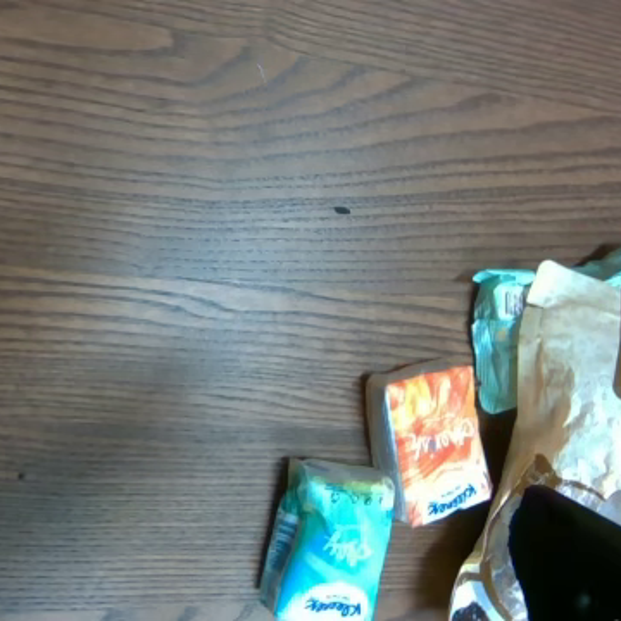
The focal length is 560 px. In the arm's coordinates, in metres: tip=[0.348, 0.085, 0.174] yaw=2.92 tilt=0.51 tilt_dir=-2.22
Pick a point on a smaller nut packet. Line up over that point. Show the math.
Smaller nut packet: pixel (421, 413)
Going straight down, the gripper lands at: (154, 383)
Offset right in the image ~ 0.129 m
Offset up in the image ~ -0.014 m
Image right, in the arm's axes = (cos(yaw), sin(yaw)) = (cos(2.92), sin(2.92)) = (-0.976, 0.220)
Image up, in the arm's axes = (-sin(yaw), cos(yaw)) = (-0.220, -0.976)
Move = offset right * image right + offset up * image up = 0.129 * (-0.976, 0.220) + (-0.014) * (-0.220, -0.976) = (-0.123, 0.042) m
Goal = tip + move = (0.348, 0.085) + (-0.123, 0.042) = (0.225, 0.127) m
Distance to move = sqrt((-0.123)**2 + 0.042**2) = 0.130 m
Lined up to begin with (within 0.02 m)? 0.130 >= 0.02, so no
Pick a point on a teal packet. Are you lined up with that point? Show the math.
Teal packet: pixel (333, 520)
Going straight down, the gripper lands at: (154, 383)
Offset right in the image ~ 0.080 m
Offset up in the image ~ -0.061 m
Image right, in the arm's axes = (cos(yaw), sin(yaw)) = (cos(2.92), sin(2.92)) = (-0.976, 0.220)
Image up, in the arm's axes = (-sin(yaw), cos(yaw)) = (-0.220, -0.976)
Move = offset right * image right + offset up * image up = 0.080 * (-0.976, 0.220) + (-0.061) * (-0.220, -0.976) = (-0.065, 0.077) m
Goal = tip + move = (0.348, 0.085) + (-0.065, 0.077) = (0.283, 0.162) m
Distance to move = sqrt((-0.065)**2 + 0.077**2) = 0.101 m
Lined up (within 0.02 m)? 0.101 >= 0.02, so no
